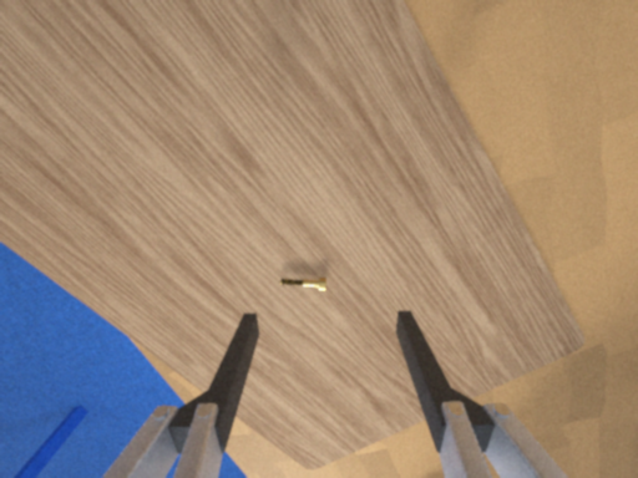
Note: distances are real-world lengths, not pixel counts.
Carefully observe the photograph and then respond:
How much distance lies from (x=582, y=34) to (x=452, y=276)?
0.15 metres

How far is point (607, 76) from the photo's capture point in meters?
0.15

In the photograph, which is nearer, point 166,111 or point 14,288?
point 166,111

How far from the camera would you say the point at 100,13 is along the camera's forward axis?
142 mm

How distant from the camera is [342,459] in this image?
29.1 centimetres

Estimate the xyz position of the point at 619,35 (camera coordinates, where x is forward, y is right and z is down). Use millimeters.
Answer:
(145, 156, -106)

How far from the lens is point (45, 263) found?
20.1cm

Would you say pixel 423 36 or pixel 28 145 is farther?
pixel 28 145

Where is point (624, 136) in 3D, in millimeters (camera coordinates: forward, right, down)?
(164, 180, -60)

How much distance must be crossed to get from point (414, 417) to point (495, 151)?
24.1 cm

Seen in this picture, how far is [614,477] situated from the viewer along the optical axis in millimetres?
297

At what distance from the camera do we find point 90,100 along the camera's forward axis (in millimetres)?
158

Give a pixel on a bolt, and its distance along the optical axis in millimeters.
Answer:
(307,283), 197 millimeters

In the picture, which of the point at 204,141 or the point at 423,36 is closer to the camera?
the point at 423,36

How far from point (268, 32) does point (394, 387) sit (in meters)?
0.28

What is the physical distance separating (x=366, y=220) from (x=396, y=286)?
5.7 centimetres

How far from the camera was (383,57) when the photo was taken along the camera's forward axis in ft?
0.49

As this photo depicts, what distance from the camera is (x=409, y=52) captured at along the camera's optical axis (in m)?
0.15
